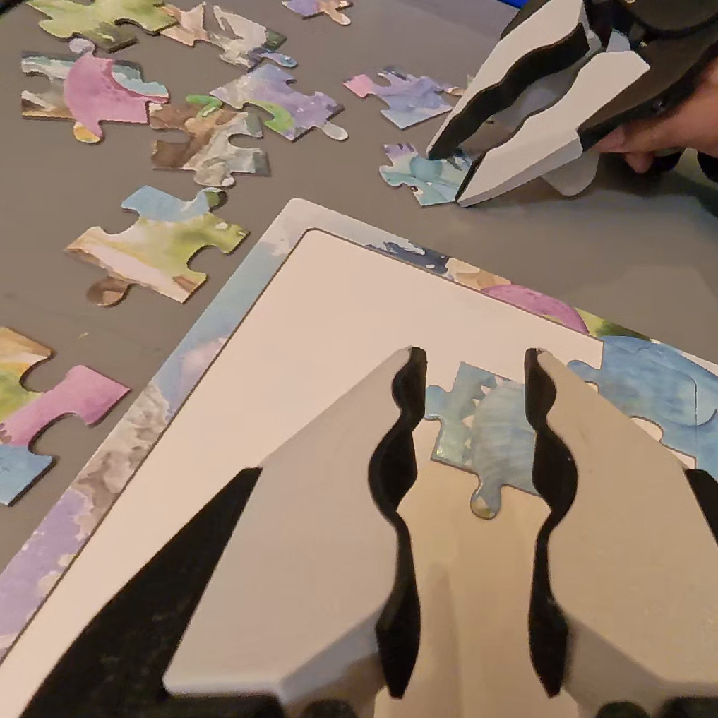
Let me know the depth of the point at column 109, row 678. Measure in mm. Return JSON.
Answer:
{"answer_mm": 68}
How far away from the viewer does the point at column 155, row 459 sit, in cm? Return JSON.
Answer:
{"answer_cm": 19.1}
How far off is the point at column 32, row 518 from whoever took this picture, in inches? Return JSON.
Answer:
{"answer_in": 7.0}
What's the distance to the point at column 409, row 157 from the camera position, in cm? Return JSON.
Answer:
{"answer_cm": 30.7}
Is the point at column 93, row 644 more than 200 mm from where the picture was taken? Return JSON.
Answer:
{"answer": false}
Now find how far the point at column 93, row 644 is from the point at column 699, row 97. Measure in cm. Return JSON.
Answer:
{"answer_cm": 32.3}
